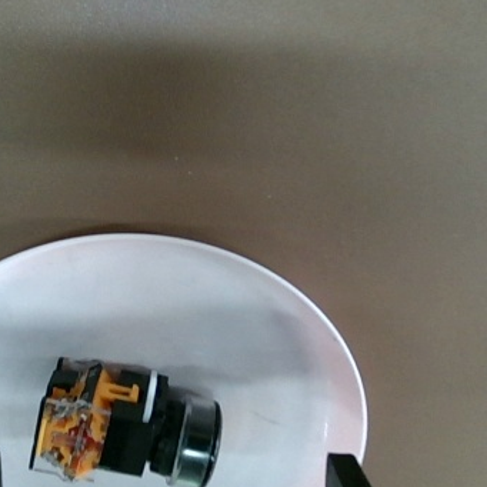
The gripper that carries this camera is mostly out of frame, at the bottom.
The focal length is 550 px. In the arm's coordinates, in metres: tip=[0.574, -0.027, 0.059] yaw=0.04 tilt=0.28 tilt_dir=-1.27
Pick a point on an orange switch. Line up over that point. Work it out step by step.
Orange switch: pixel (119, 423)
Going straight down, the gripper lands at: (164, 360)
Gap right in the picture ≈ -0.017 m
Gap up in the picture ≈ -0.009 m
Picture right, in the arm's axes = (cos(yaw), sin(yaw)) = (cos(0.04), sin(0.04)) = (0.999, 0.040)
Picture up, in the arm's axes = (-sin(yaw), cos(yaw)) = (-0.040, 0.999)
Move = gap right × picture right + gap up × picture up = -0.017 × (0.999, 0.040) + (-0.009) × (-0.040, 0.999) = (-0.017, -0.010) m
New position = tip + move = (0.574, -0.027) + (-0.017, -0.010) = (0.557, -0.037) m
Length of the move = √((-0.017)² + (-0.010)²) = 0.01972 m
Lined up to begin with (within 0.02 m)? 0.01972 < 0.02, so yes
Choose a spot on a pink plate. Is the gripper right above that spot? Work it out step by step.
Pink plate: pixel (216, 297)
Going straight down, the gripper lands at: (164, 360)
Gap right in the picture ≈ 0.020 m
Gap up in the picture ≈ 0.028 m
Picture right, in the arm's axes = (cos(yaw), sin(yaw)) = (cos(0.04), sin(0.04)) = (0.999, 0.040)
Picture up, in the arm's axes = (-sin(yaw), cos(yaw)) = (-0.040, 0.999)
Move = gap right × picture right + gap up × picture up = 0.020 × (0.999, 0.040) + 0.028 × (-0.040, 0.999) = (0.019, 0.029) m
New position = tip + move = (0.574, -0.027) + (0.019, 0.029) = (0.593, 0.002) m
Length of the move = √(0.019² + 0.029²) = 0.035 m
Lined up (within 0.02 m)? 0.035 ≥ 0.02, so no
